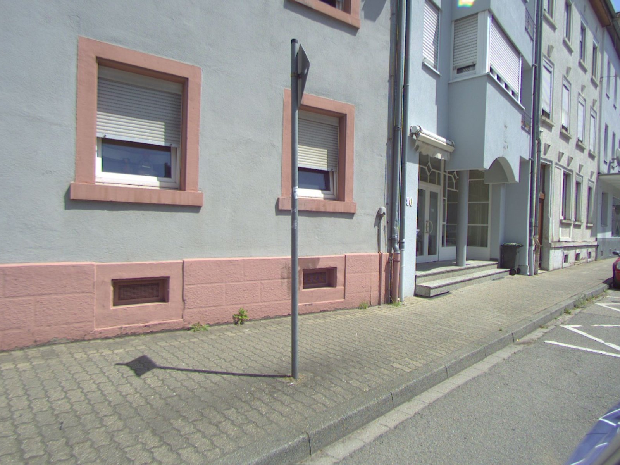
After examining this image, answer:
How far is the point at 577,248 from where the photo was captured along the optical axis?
53.2 feet

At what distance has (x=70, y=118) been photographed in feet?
13.5

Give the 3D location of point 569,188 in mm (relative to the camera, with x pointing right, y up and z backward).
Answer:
(10464, 1692, -15731)

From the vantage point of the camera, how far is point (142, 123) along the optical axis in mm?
4716

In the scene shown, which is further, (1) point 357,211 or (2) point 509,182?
(2) point 509,182

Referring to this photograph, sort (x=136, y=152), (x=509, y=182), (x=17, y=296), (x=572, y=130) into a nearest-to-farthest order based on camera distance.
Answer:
(x=17, y=296) < (x=136, y=152) < (x=509, y=182) < (x=572, y=130)

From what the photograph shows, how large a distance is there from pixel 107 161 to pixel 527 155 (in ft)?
37.5

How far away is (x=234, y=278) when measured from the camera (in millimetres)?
5169

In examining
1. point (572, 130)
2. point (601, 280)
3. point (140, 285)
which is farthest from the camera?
point (572, 130)

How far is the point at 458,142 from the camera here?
28.1ft

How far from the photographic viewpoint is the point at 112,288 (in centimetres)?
436

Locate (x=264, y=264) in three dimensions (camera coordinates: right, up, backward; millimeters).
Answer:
(-621, -422, -5208)

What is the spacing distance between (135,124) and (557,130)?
46.8 feet

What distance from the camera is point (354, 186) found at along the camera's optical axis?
254 inches

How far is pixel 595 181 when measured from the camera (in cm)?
1835

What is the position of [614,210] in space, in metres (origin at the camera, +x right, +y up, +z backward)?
(16.76, 1.19, -21.53)

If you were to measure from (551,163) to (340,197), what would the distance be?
10.8m

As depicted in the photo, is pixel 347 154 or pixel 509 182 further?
pixel 509 182

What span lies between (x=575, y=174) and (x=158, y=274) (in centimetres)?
1684

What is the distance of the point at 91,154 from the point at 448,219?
1182 cm

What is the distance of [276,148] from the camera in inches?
220

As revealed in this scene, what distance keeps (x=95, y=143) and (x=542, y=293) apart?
347 inches

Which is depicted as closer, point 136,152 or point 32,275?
point 32,275
